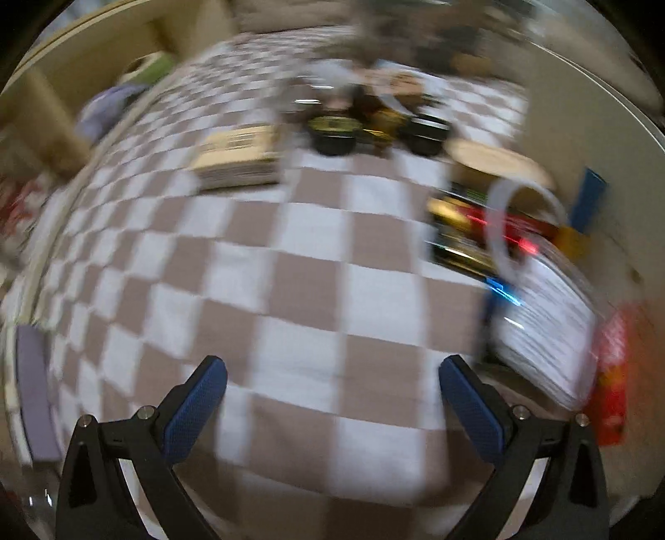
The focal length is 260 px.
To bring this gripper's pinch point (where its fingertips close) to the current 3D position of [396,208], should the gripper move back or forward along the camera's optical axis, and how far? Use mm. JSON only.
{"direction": "forward", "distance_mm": 19}

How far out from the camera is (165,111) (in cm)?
28.8

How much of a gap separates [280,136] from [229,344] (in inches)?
5.61

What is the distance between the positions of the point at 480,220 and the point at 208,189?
18.7 centimetres

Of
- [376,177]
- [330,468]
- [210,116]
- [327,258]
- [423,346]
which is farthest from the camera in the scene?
[210,116]

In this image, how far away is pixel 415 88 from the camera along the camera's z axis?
194 mm

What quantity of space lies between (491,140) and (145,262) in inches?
12.49

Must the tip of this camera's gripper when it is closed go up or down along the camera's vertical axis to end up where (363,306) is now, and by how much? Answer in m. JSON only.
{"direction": "up", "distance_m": 0.024}

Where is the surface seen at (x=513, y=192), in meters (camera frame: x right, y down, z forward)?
(0.124, -0.062, 0.131)

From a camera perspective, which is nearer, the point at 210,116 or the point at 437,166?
the point at 437,166

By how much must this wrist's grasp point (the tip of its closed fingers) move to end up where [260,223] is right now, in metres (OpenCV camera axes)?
(-0.042, -0.072, 0.020)

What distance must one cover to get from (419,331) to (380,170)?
118mm

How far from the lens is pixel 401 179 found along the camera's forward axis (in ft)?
0.534

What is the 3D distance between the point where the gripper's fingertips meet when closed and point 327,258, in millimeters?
49

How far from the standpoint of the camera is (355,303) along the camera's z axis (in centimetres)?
12.2

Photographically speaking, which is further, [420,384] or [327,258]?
[327,258]

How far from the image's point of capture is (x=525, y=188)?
0.408ft

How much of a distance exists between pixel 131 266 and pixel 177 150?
0.149m

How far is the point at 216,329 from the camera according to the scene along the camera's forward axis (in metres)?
0.121

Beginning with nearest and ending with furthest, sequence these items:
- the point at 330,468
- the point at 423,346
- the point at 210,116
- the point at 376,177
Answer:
the point at 330,468 < the point at 423,346 < the point at 376,177 < the point at 210,116

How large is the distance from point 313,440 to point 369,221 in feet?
0.393

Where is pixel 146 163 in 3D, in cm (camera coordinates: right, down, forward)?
(-21.0, -14.0, 21.2)

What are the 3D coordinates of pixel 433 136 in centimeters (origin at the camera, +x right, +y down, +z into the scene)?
(8.1, -11.7, 16.5)

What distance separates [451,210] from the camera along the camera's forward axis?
0.133 meters

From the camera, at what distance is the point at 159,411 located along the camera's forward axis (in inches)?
2.53

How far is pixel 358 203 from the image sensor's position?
15.3 cm

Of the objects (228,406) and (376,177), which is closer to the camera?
(228,406)
